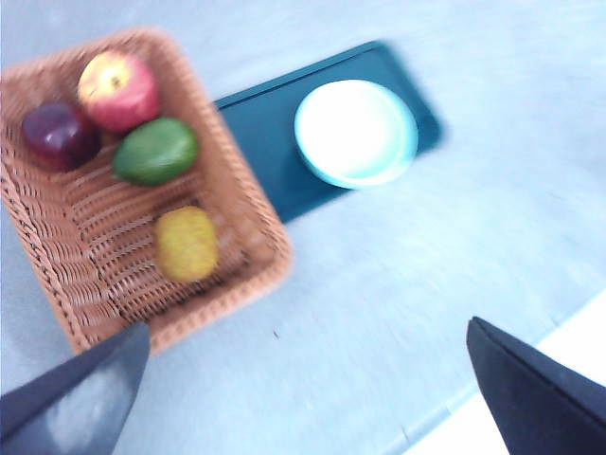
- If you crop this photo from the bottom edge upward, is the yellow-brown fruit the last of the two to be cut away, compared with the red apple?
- No
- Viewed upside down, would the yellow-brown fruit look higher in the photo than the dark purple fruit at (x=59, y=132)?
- Yes
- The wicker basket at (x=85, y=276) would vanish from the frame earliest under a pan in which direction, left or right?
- Right
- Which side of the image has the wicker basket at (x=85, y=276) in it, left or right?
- Left
